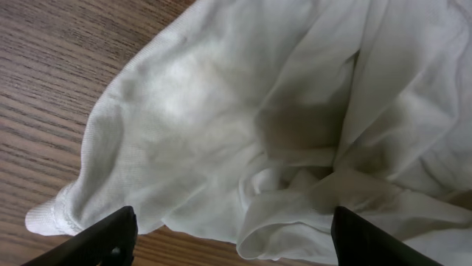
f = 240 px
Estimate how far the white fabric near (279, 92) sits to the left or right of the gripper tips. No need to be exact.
Right by 2 centimetres.
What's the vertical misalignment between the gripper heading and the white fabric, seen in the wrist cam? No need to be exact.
Up by 4 centimetres.
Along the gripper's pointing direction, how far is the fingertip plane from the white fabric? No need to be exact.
About 3 centimetres.
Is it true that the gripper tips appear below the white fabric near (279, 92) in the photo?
Yes.
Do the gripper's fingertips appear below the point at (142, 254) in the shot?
No.
